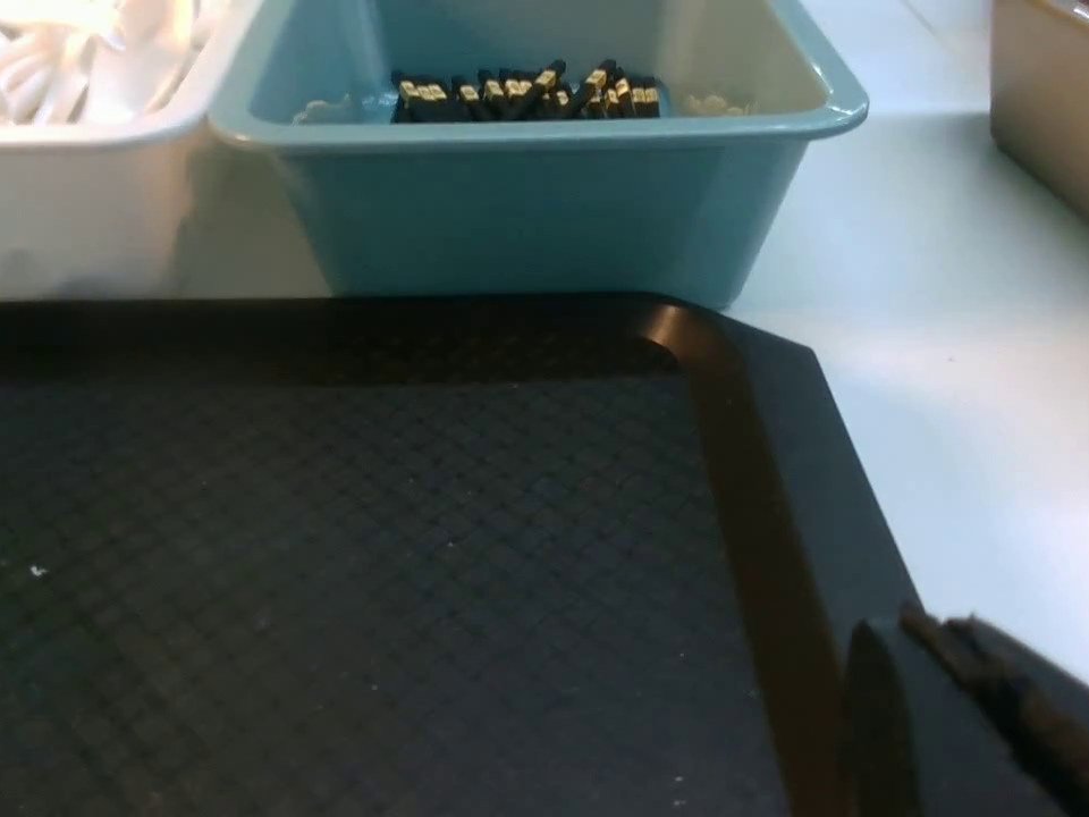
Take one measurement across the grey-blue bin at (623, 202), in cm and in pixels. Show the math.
Actual span ≈ 19.5 cm
Edges: (268, 153), (803, 153)
Apparent span = 803 - 268 = 535 px
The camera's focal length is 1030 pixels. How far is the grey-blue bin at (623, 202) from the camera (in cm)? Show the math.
Depth = focal length * actual span / apparent span = 1030 * 19.5 / 535 = 37.5 cm
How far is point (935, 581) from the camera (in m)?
0.337
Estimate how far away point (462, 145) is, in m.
0.364
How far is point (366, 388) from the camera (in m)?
0.380
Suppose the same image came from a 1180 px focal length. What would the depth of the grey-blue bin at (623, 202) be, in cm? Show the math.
Depth = focal length * actual span / apparent span = 1180 * 19.5 / 535 = 43.0 cm
